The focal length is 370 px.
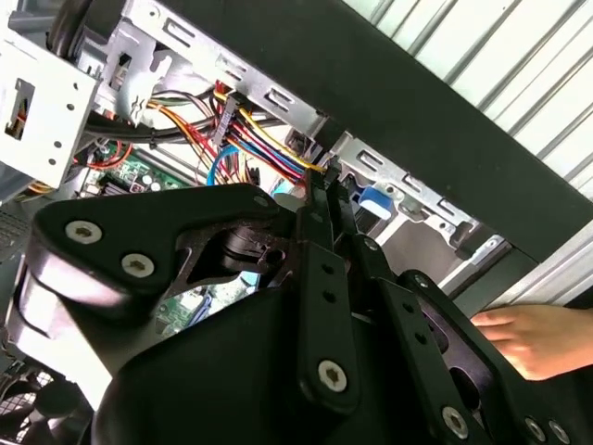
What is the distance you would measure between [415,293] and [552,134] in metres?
0.30

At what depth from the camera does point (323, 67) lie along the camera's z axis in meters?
0.14

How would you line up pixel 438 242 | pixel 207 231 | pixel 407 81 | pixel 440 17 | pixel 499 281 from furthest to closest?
pixel 440 17, pixel 438 242, pixel 499 281, pixel 407 81, pixel 207 231

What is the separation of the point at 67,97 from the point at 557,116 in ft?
1.20

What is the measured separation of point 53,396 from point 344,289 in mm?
380

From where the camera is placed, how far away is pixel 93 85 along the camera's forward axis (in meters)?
0.15

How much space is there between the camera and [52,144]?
0.535 ft

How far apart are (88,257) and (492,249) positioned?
0.594ft

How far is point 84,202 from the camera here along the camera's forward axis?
77 mm

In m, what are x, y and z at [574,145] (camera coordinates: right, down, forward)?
(0.253, -0.069, 0.329)

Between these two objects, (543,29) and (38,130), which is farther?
(543,29)

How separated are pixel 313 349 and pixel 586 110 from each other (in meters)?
0.37

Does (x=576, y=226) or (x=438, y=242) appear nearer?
(x=576, y=226)

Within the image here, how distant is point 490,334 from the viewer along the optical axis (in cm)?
40.7

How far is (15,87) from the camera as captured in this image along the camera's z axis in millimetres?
151

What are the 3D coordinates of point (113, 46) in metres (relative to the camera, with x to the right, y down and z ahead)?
(-0.118, -0.113, 0.235)

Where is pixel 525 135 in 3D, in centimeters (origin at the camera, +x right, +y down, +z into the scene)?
(20.7, -7.6, 32.6)

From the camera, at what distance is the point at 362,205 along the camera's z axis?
178 millimetres

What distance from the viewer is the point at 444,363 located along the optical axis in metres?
0.08

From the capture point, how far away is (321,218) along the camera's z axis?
12.8cm

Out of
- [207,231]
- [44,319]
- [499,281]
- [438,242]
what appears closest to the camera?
[44,319]

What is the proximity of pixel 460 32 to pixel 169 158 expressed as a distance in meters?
0.26
